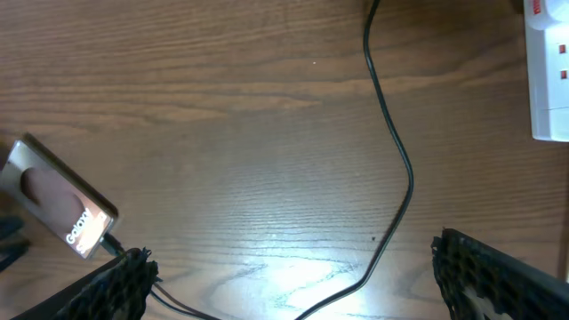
The left-right offset of the phone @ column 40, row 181 with respect to the end effector is 30.7 cm left.
The white adapter sits 29.8 cm from the gripper's fingertips.
Depth-wise, along the approach, the phone lies in front of the fingers by 24.3 cm.
